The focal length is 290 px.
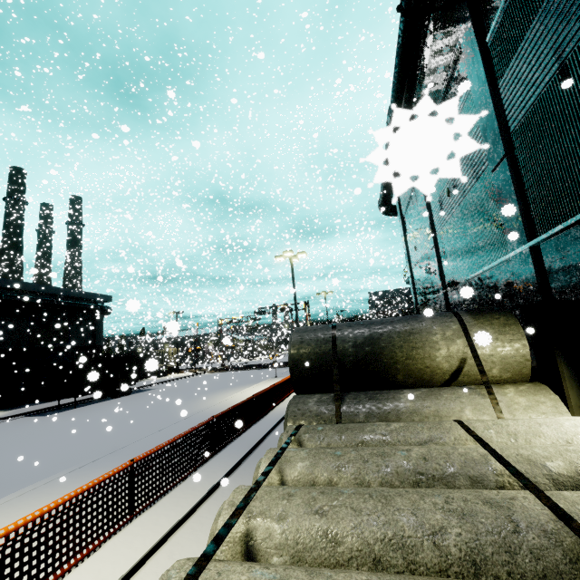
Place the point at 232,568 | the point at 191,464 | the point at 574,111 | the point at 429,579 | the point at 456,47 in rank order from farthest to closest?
the point at 456,47, the point at 191,464, the point at 574,111, the point at 232,568, the point at 429,579

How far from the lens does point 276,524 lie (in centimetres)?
252

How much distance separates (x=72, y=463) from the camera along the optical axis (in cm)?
1012

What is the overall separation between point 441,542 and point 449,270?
13726 millimetres

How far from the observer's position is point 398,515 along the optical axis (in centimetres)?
240

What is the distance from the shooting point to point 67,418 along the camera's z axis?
1873 centimetres

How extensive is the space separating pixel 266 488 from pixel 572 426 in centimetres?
419

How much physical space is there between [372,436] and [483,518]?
2246 mm

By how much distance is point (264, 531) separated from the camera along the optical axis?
250 cm

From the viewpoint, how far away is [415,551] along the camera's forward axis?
2174 mm

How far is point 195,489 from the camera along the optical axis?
6.75 metres

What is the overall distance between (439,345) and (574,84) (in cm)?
564

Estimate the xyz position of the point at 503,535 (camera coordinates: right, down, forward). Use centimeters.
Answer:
(157, 180, 213)

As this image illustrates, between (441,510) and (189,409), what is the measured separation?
1804 centimetres

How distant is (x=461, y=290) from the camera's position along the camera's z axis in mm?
3162

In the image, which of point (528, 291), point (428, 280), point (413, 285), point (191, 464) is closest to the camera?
point (528, 291)

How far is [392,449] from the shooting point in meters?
3.64

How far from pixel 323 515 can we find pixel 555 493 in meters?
1.94

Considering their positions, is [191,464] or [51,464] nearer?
[191,464]

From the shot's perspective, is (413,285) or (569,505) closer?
(569,505)

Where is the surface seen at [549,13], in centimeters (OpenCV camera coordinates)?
(514, -549, 575)

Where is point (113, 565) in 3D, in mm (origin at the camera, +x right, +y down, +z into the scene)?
(-2749, 4290, 4523)
